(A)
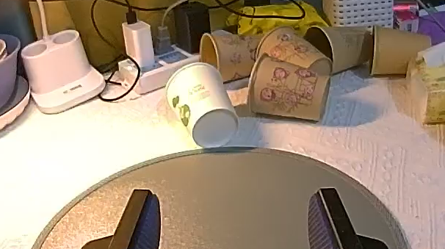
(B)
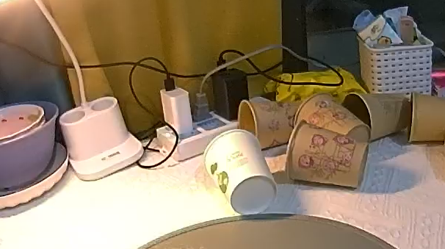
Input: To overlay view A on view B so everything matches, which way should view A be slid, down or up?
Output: down
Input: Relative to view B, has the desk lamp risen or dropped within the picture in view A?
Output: risen
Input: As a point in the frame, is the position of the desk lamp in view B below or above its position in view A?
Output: below
